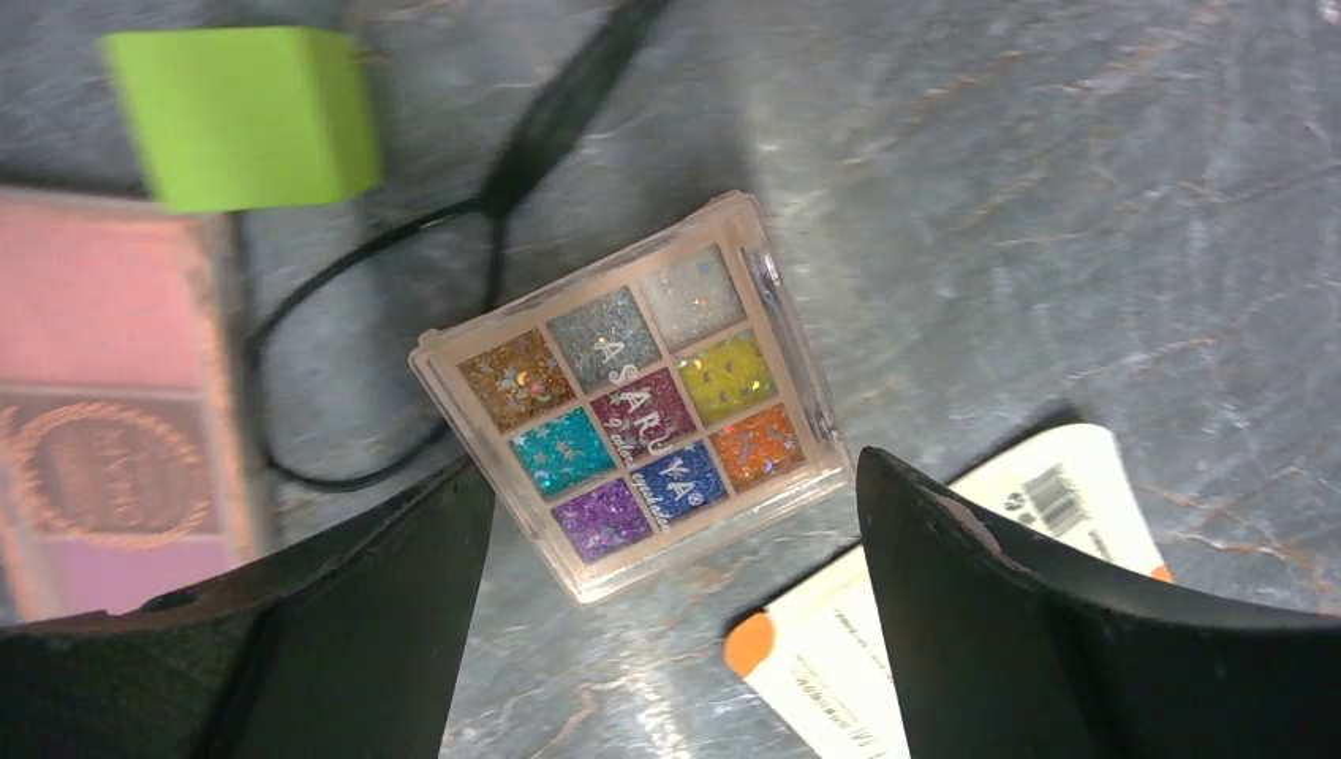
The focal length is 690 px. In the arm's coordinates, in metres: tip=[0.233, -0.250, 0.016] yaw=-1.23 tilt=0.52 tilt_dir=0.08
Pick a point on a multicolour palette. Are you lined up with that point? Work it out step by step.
Multicolour palette: at (630, 396)
Going straight down, the gripper lands at: (672, 466)
Error right in the image: about -0.009 m
Error up in the image: about 0.018 m
Image right, in the arm's axes = (cos(yaw), sin(yaw)) = (cos(-1.23), sin(-1.23)) = (0.334, -0.942)
Image up, in the arm's axes = (-sin(yaw), cos(yaw)) = (0.942, 0.334)
Move = error right * image right + error up * image up = -0.009 * (0.334, -0.942) + 0.018 * (0.942, 0.334) = (0.014, 0.014) m
Target = tip + move = (0.233, -0.250) + (0.014, 0.014) = (0.247, -0.236) m
Distance to move = sqrt(0.014^2 + 0.014^2) = 0.01980 m
Lined up (within 0.02 m)? 0.01980 < 0.02, so yes
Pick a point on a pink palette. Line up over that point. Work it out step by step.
Pink palette: at (127, 517)
Going straight down, the gripper lands at: (672, 466)
Error right in the image: about -0.111 m
Error up in the image: about -0.003 m
Image right, in the arm's axes = (cos(yaw), sin(yaw)) = (cos(-1.23), sin(-1.23)) = (0.334, -0.942)
Image up, in the arm's axes = (-sin(yaw), cos(yaw)) = (0.942, 0.334)
Move = error right * image right + error up * image up = -0.111 * (0.334, -0.942) + (-0.003) * (0.942, 0.334) = (-0.040, 0.104) m
Target = tip + move = (0.233, -0.250) + (-0.040, 0.104) = (0.193, -0.146) m
Distance to move = sqrt((-0.040)^2 + 0.104^2) = 0.111 m
Lined up to begin with (within 0.02 m)? 0.111 >= 0.02, so no
